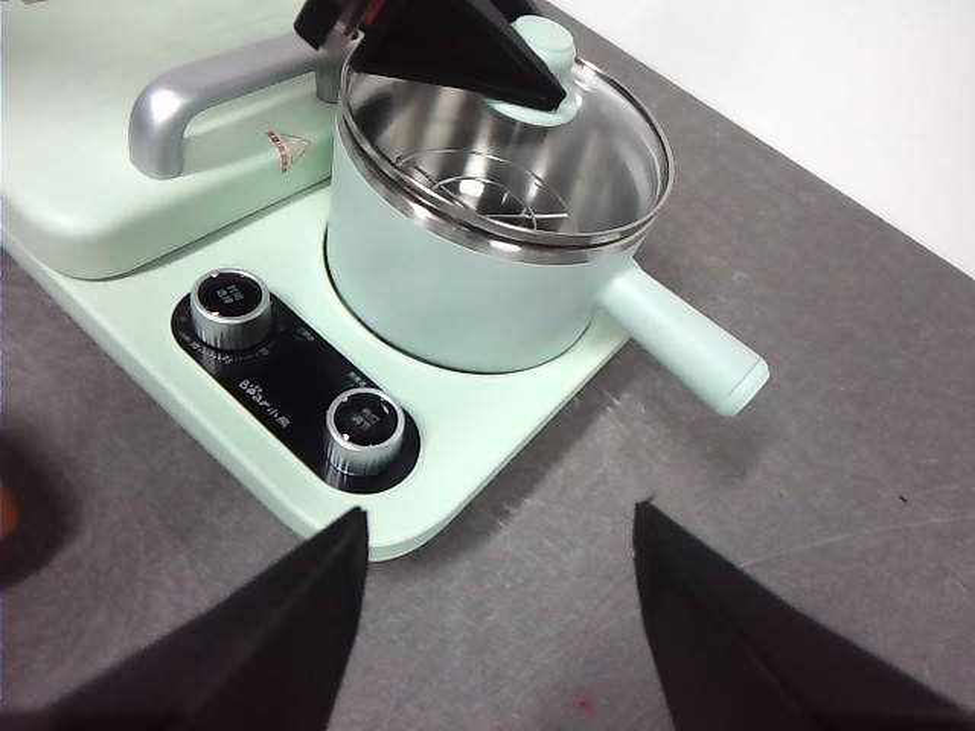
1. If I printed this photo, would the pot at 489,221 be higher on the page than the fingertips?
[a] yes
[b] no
a
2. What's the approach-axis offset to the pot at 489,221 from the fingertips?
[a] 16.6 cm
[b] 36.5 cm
a
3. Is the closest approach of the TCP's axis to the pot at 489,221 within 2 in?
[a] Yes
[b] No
a
